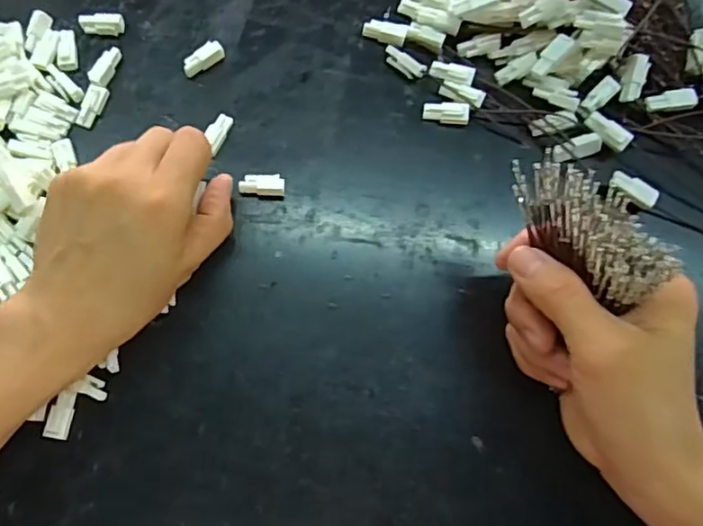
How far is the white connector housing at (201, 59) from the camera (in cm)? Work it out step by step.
Edge pixels: (184, 74), (222, 46)
Physical span ~ 2.8 cm
Apparent span = sqrt((222 - 184)**2 + (74 - 46)**2) = 47 px
Focal length ~ 600 px
Distance = focal length * physical span / apparent span = 600 * 2.8 / 47 = 35.7 cm
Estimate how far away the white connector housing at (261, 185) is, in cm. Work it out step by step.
Edge pixels: (237, 186), (284, 186)
Physical span ~ 2.6 cm
Apparent span = 284 - 237 = 47 px
Distance = focal length * physical span / apparent span = 600 * 2.6 / 47 = 33.2 cm
